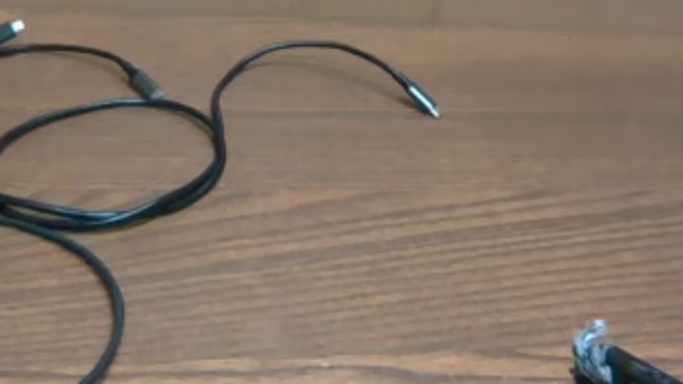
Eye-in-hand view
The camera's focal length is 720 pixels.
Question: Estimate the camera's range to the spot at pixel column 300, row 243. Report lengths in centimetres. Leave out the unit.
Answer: 38.0

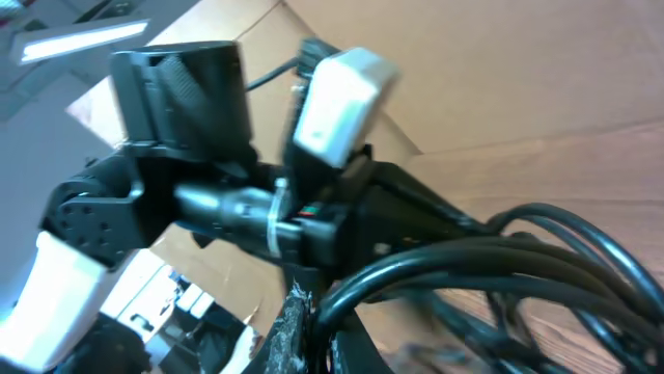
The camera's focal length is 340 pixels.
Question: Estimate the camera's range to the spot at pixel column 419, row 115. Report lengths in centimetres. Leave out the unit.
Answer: 95.5

